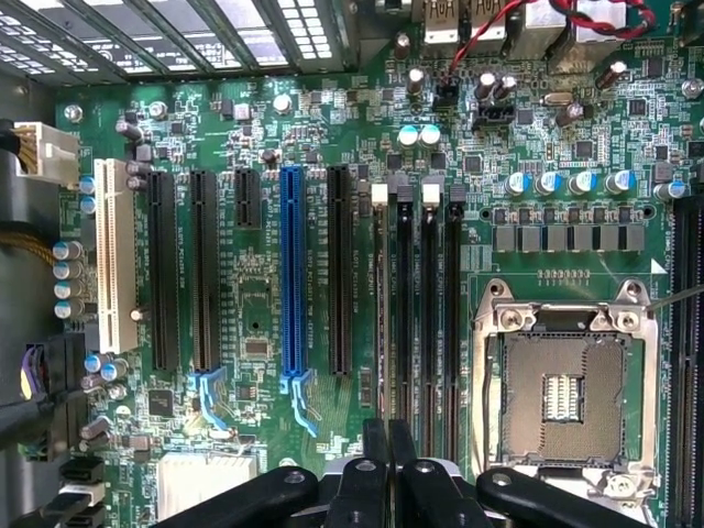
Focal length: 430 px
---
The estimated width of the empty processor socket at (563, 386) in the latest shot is 4.9 centimeters.
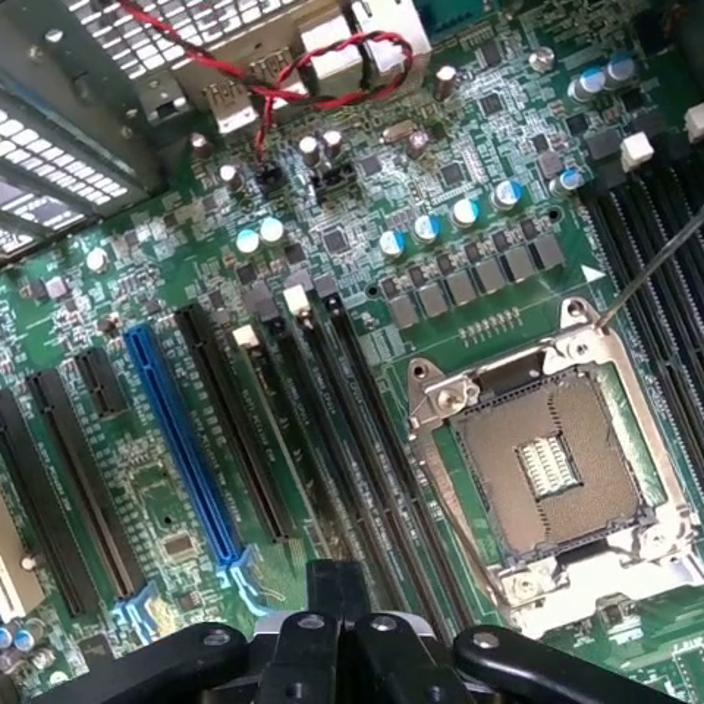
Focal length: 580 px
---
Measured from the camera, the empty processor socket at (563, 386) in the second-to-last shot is 18.6 centimeters away.
